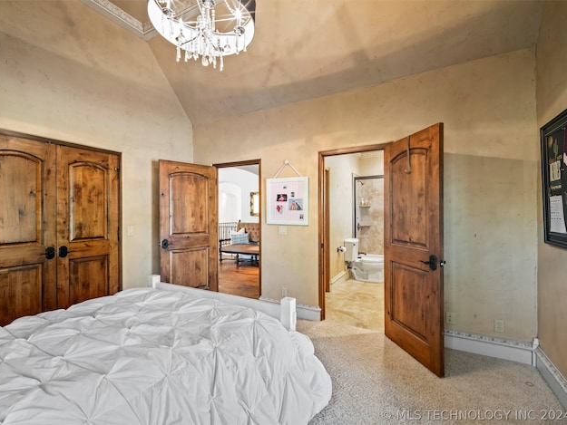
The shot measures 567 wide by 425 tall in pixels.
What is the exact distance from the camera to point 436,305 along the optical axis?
2078 millimetres

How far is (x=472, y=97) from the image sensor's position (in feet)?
7.92

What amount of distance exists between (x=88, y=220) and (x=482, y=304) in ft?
13.4

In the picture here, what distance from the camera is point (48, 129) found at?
262cm

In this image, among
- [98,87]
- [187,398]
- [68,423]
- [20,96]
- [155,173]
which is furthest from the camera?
[155,173]

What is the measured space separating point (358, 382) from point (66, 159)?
3.45m

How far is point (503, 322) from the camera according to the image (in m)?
2.33

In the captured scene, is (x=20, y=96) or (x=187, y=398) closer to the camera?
(x=187, y=398)

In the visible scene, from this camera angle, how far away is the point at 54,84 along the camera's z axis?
8.74ft

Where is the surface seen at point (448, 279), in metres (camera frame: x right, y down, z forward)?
(1.58, 0.64, 2.52)

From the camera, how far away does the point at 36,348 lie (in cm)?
119

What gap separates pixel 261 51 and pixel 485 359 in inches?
146

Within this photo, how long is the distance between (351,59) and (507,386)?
3.10 metres

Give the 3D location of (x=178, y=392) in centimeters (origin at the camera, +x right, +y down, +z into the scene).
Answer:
(-40, 69, 101)

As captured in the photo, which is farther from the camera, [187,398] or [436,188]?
[436,188]

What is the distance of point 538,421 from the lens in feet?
5.34

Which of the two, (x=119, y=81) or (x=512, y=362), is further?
(x=119, y=81)

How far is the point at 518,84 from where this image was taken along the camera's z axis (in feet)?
7.41

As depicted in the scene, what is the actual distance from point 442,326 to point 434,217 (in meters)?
0.85

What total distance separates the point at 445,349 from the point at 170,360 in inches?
101

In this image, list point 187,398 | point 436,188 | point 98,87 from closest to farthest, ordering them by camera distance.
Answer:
point 187,398, point 436,188, point 98,87

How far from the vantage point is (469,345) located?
2.44 m

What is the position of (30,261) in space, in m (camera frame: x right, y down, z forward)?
(-2.38, 0.46, 2.49)
